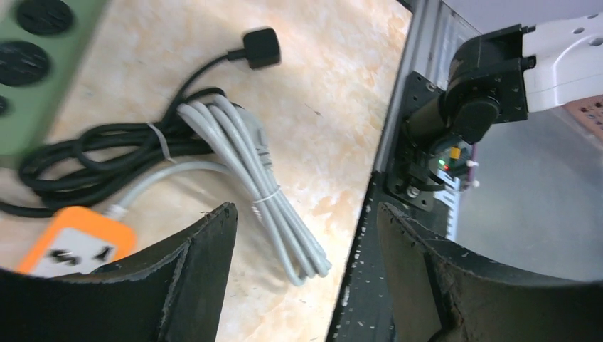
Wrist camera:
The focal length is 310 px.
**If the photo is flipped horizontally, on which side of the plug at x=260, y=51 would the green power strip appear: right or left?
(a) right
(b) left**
a

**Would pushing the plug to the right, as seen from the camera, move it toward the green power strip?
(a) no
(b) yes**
a

